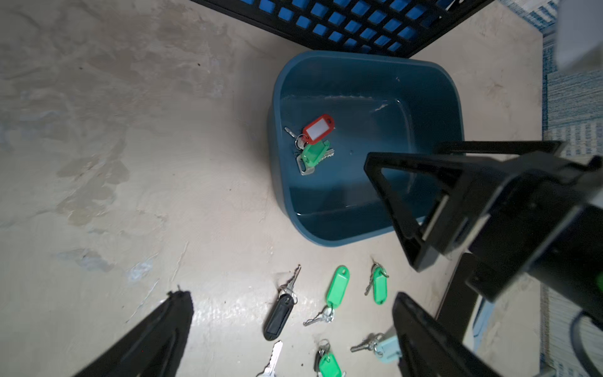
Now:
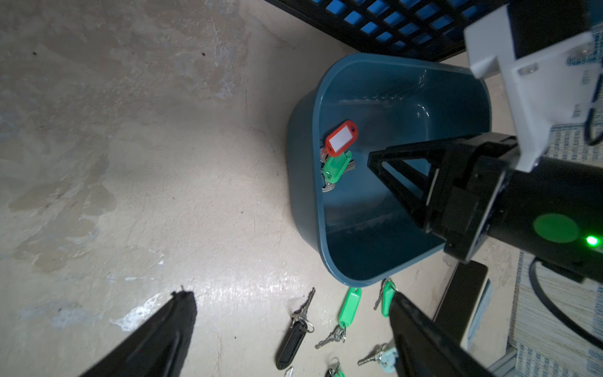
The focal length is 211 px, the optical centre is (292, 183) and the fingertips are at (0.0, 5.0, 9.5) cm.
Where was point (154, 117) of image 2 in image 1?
[161, 111]
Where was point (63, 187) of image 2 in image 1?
[93, 161]
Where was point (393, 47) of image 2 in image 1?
[360, 51]
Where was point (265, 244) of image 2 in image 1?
[251, 219]
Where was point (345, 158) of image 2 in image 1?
[323, 146]
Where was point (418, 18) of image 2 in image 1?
[372, 24]
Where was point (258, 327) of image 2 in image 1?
[246, 295]
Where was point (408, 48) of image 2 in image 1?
[375, 50]
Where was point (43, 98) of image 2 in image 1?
[84, 98]
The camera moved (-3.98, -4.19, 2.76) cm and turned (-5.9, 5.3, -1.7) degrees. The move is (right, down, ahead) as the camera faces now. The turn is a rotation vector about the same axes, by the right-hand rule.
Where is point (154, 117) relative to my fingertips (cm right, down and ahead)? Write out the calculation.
In image 1: (161, 111)
Lens distortion: small
Without the rotation = (161, 111) rotated by (5.9, -5.3, 1.7) degrees = (128, 75)
Shift in y = 75 - 117 = -42 px
Pixels from centre = 75 - 183 = -108 px
Depth = (focal length * move down - pixels from centre * move ahead) / shift = (211 * (-4.19) - (-108) * 2.76) / (-42) = (-884.09 - (-298.08)) / (-42) = -586.01 / (-42) = 14.0 cm
Right of the camera ≈ -9.1 cm
Down from the camera ≈ -4.1 cm
From the fingertips = (right, down, depth) - fingertips = (-9.1, -4.1, 14.0) - (0.0, 5.0, 9.5) = (-9.1, -9.1, 4.5) cm
Would closing now pinch that exact spot? no
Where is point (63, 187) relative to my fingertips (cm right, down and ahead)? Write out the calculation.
In image 1: (93, 161)
Lens distortion: small
Without the rotation = (93, 161) rotated by (5.9, -5.3, 1.7) degrees = (49, 128)
Shift in y = 128 - 187 = -59 px
Pixels from centre = 128 - 183 = -55 px
Depth = (focal length * move down - pixels from centre * move ahead) / shift = (211 * (-4.19) - (-55) * 2.76) / (-59) = (-884.09 - (-151.8)) / (-59) = -732.29 / (-59) = 12.4 cm
Right of the camera = (x - centre x) * depth / focal length = (63 - 292) * 12.4 / 211 = -13.5 cm
Down from the camera = (y - centre y) * depth / focal length = (187 - 183) * 12.4 / 211 = 0.2 cm
From the fingertips = (right, down, depth) - fingertips = (-13.5, 0.2, 12.4) - (0.0, 5.0, 9.5) = (-13.5, -4.8, 2.9) cm
Would closing now pinch that exact spot? no
